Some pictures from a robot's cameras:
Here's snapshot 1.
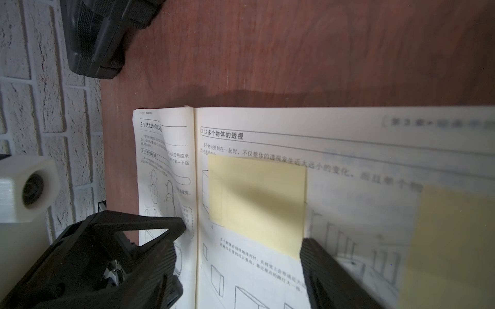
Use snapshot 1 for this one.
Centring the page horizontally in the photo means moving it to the left.
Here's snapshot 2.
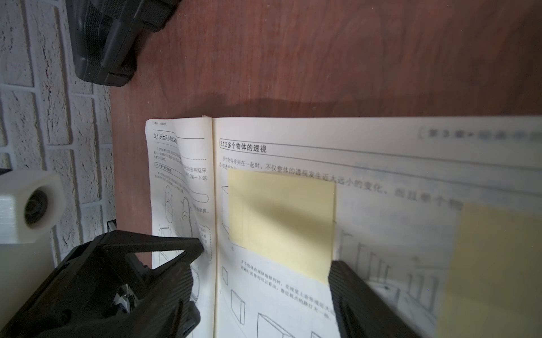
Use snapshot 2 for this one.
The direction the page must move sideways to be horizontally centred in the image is left.
